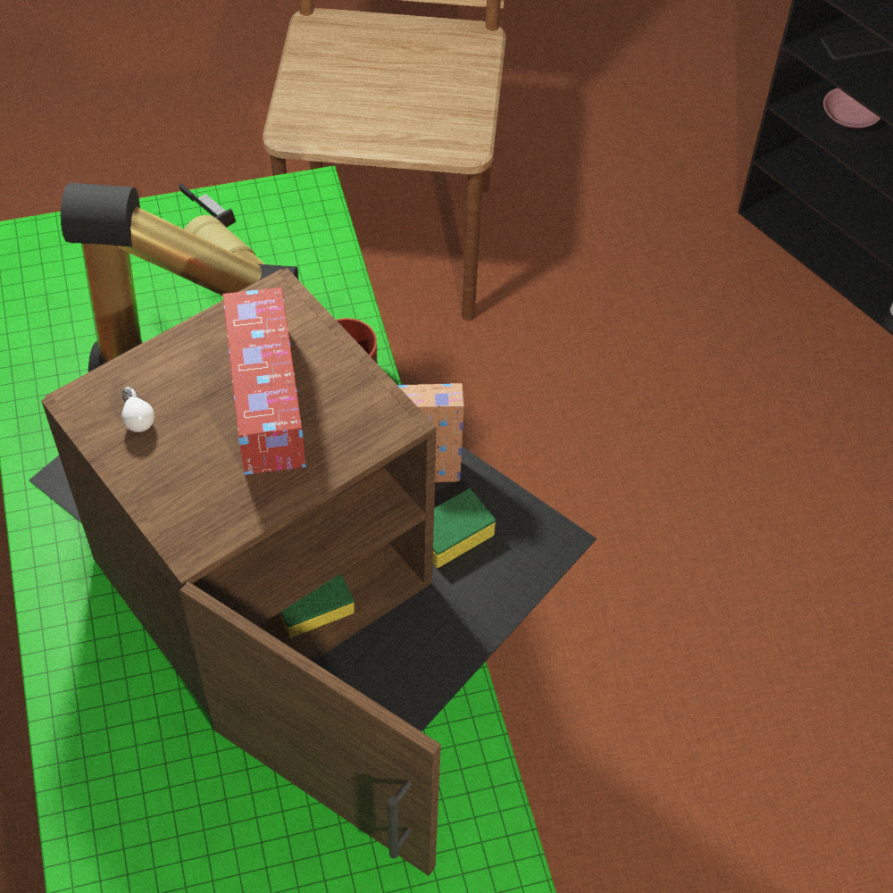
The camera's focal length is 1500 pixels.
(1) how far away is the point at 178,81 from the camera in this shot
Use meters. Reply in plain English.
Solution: 3.60 metres from the camera.
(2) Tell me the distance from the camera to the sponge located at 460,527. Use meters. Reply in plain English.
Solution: The depth is 2.03 metres.
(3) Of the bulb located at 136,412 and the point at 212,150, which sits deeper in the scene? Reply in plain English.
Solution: The point at 212,150 is farther.
